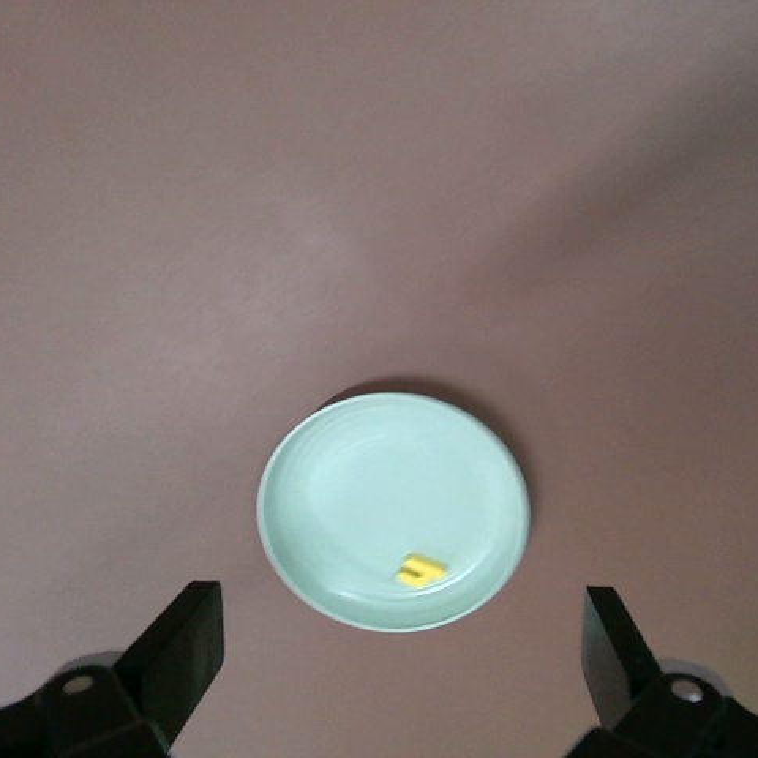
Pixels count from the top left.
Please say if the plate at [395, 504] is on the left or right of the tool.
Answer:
left
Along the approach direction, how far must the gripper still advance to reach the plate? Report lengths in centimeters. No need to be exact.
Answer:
30
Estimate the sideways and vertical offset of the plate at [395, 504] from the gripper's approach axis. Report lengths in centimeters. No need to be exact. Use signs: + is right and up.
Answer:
[-3, -6]
